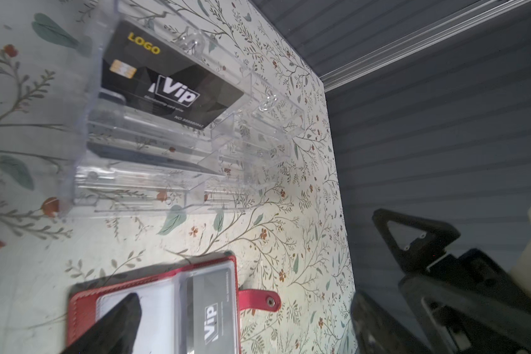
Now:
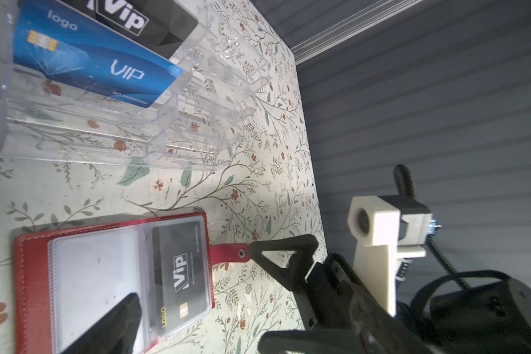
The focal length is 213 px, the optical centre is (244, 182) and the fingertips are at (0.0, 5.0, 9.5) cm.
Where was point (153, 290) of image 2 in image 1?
[185, 343]
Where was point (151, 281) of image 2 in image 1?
[183, 333]
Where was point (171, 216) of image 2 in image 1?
[204, 262]
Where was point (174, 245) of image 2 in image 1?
[206, 295]
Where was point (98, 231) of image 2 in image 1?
[139, 285]
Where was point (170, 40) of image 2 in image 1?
[216, 107]
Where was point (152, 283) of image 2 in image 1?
[184, 335]
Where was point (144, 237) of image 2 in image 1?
[179, 288]
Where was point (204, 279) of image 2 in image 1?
[233, 329]
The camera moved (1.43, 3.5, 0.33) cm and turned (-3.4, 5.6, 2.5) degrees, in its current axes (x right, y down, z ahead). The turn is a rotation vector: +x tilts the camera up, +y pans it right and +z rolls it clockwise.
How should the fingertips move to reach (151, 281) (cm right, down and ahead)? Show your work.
Match in image 1: (183, 333)
Lens distortion: small
With the camera's turn undone = (183, 333) rotated by (3.4, -5.6, -2.5) degrees = (169, 322)
Disparity in y = 322 - 281 = 41 px
Pixels from centre = 322 - 182 = 140 px
Depth = (focal length * move down - pixels from centre * move ahead) / disparity = (213 * 3.5 - 140 * 0.33) / 41 = (745.5 - 46.2) / 41 = 699.3 / 41 = 17.1 cm
Right of the camera ~ -7.5 cm
Down from the camera ~ 7.5 cm
From the fingertips = (right, down, depth) - fingertips = (-7.5, 7.5, 17.1) - (0.0, 5.0, 9.5) = (-7.5, 2.5, 7.6) cm
Between the fingers? no
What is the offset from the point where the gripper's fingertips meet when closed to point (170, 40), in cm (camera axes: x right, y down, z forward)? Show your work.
Match in image 1: (216, 107)
Lens distortion: small
With the camera's turn undone = (216, 107) rotated by (3.4, -5.6, -2.5) degrees = (190, 93)
Disparity in y = 93 - 40 = 53 px
Pixels from centre = 93 - 182 = -89 px
Depth = (focal length * move down - pixels from centre * move ahead) / disparity = (213 * 3.5 - (-89) * 0.33) / 53 = (745.5 - (-29.37)) / 53 = 774.87 / 53 = 14.6 cm
Right of the camera ~ -5.1 cm
Down from the camera ~ -9.1 cm
From the fingertips = (right, down, depth) - fingertips = (-5.1, -9.1, 14.6) - (0.0, 5.0, 9.5) = (-5.1, -14.1, 5.1) cm
Between the fingers? no
